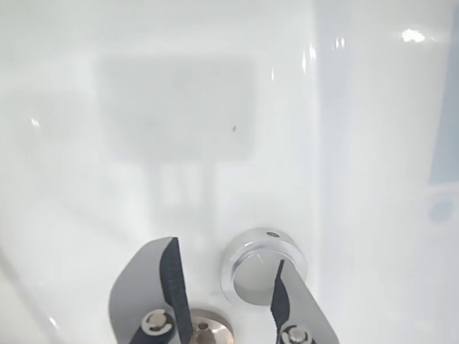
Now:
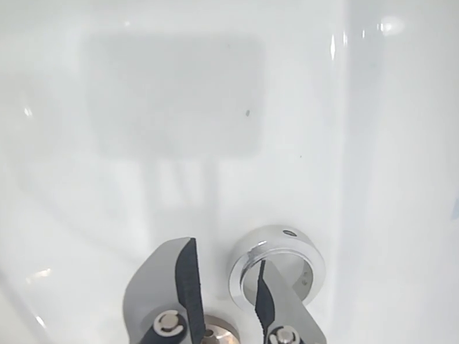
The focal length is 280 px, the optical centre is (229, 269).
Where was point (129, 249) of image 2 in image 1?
[132, 248]
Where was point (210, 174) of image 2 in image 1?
[205, 178]
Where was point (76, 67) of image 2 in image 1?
[86, 86]
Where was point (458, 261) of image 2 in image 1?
[436, 256]
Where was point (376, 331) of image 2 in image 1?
[363, 324]
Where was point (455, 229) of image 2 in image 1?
[430, 226]
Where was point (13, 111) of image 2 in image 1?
[30, 125]
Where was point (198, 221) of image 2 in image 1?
[195, 220]
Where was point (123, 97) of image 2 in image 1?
[127, 112]
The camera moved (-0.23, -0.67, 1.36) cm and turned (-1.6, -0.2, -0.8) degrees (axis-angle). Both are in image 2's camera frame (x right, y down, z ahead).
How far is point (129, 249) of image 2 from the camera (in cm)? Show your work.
Same point in image 1: (132, 248)
Lens distortion: small
Corrected for the turn = (132, 248) rotated by (1.6, 0.2, 0.8) degrees = (133, 239)
Disparity in y = 239 − 249 = -10 px
Pixels from centre = 239 − 269 = -30 px
Depth = (focal length × move down − pixels from centre × move ahead) / disparity = (280 × (-0.67) − (-30) × 1.36) / (-10) = (-187.6 − (-40.8)) / (-10) = -146.8 / (-10) = 14.7 cm
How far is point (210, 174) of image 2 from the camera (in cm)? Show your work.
Same point in image 1: (205, 178)
Lens distortion: small
Corrected for the turn = (205, 178) rotated by (1.6, 0.2, 0.8) degrees = (207, 169)
Disparity in y = 169 − 174 = -5 px, too small to triangulate
Depth ≈ 12.3 cm
